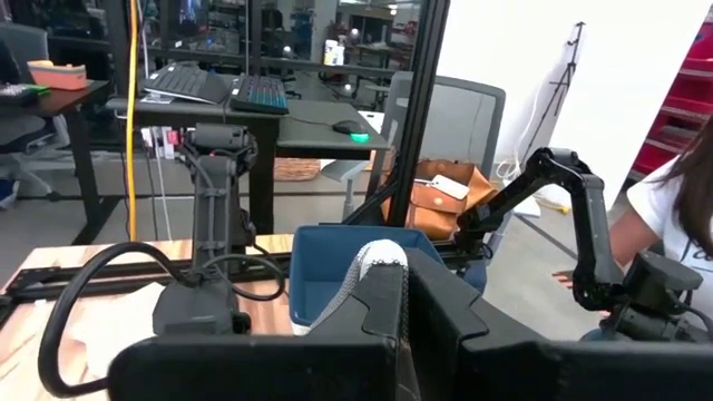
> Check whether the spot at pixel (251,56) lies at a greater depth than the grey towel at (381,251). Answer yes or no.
yes
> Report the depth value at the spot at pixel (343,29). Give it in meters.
3.06
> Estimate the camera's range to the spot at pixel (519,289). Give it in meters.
1.83
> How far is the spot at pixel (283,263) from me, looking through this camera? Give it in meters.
0.78
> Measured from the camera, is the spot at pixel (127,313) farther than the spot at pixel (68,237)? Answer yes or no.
no
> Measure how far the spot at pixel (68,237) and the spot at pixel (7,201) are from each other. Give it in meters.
0.51
